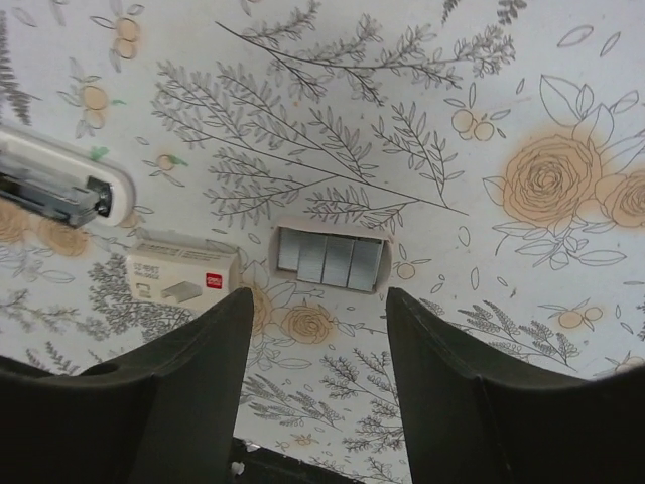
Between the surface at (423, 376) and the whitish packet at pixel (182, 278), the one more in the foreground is the surface at (423, 376).
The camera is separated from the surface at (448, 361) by 3.1 inches.
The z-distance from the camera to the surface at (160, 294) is 8.2 inches.
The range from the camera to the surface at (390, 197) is 7.4 inches.
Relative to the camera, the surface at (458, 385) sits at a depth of 2.8 inches.
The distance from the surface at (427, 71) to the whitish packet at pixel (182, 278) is 5.9 inches.
